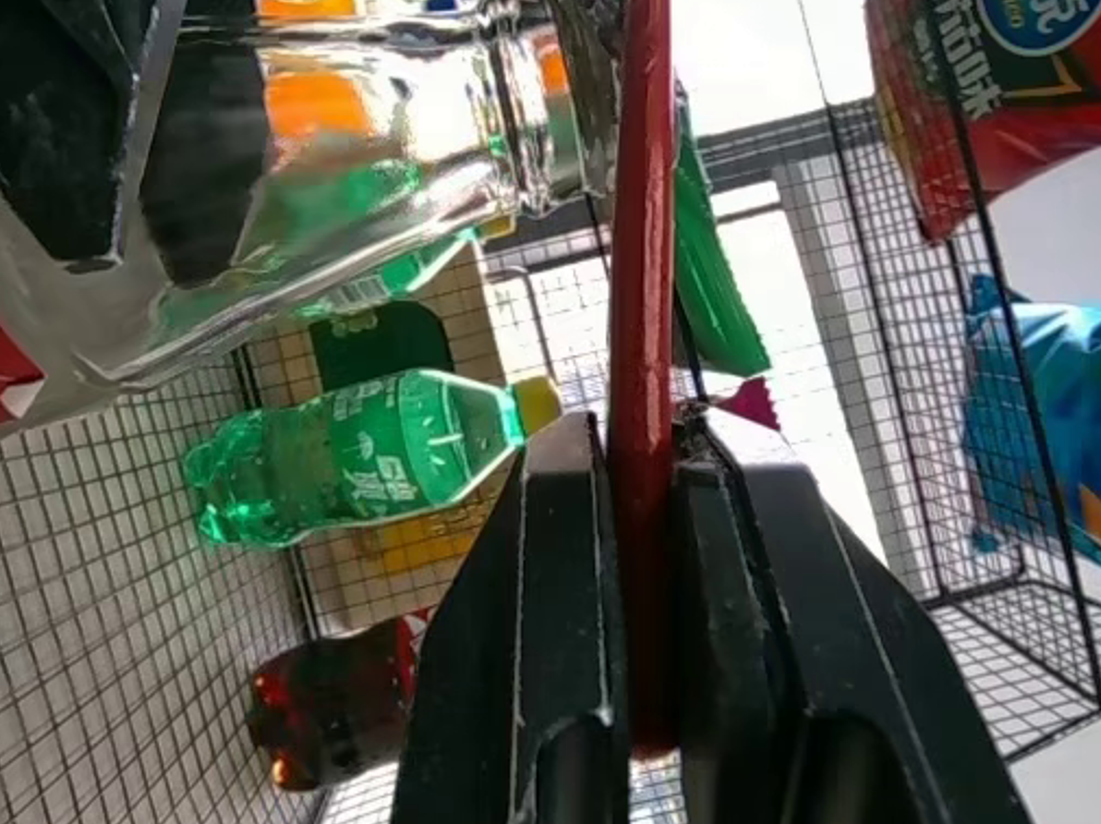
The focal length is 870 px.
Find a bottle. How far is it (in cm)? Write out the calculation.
Location: (391, 447)
Edges: (358, 383), (392, 519)
Apparent size = sqrt((392 - 358)^2 + (519 - 383)^2) = 140 px
Actual size ≈ 6.0 cm
Distance from the camera = focal length * actual size / apparent size = 870 * 6.0 / 140 = 37.3 cm
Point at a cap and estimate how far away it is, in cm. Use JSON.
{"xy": [537, 397], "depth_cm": 38.0}
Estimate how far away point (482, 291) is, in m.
0.518
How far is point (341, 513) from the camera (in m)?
0.363
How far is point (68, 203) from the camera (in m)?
0.081
